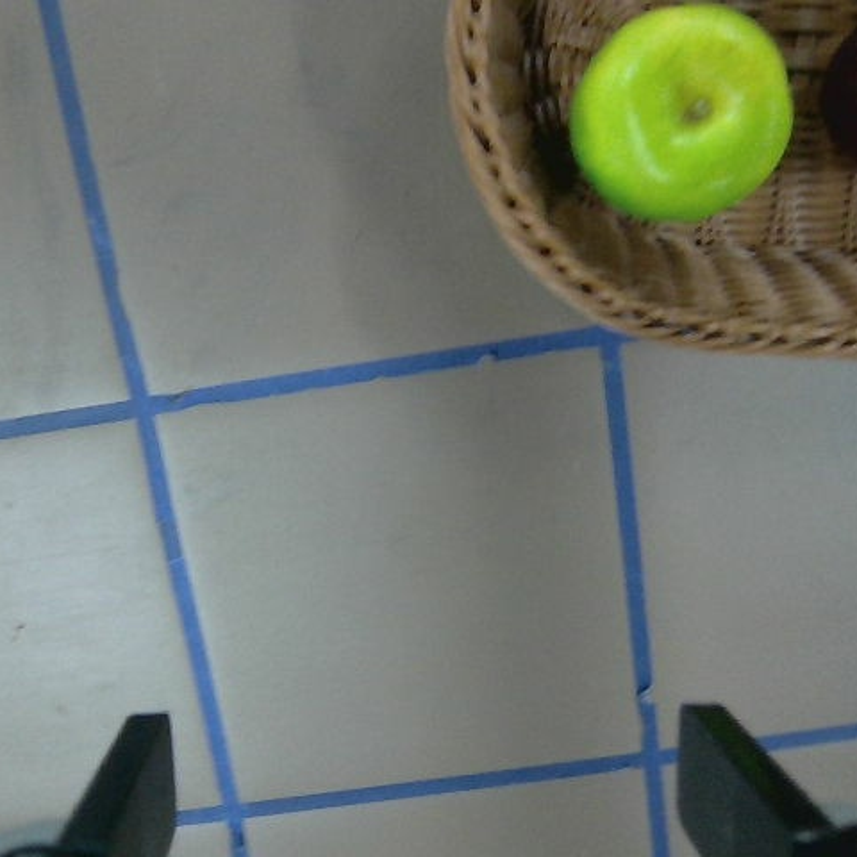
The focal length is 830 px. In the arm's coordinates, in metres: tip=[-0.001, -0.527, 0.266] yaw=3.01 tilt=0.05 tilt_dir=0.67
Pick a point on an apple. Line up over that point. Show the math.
Apple: at (682, 102)
Spot straight below the gripper: (400, 465)
Offset right in the picture ≈ 0.108 m
Offset up in the picture ≈ 0.154 m
Picture right, in the arm's axes = (cos(yaw), sin(yaw)) = (cos(3.01), sin(3.01)) = (-0.991, 0.131)
Picture up, in the arm's axes = (-sin(yaw), cos(yaw)) = (-0.131, -0.991)
Move = offset right · picture right + offset up · picture up = 0.108 · (-0.991, 0.131) + 0.154 · (-0.131, -0.991) = (-0.127, -0.138) m
Target = tip + move = (-0.001, -0.527) + (-0.127, -0.138) = (-0.128, -0.665) m
Distance to move = √((-0.127)² + (-0.138)²) = 0.188 m
Lined up before the move (within 0.02 m)? 0.188 ≥ 0.02, so no
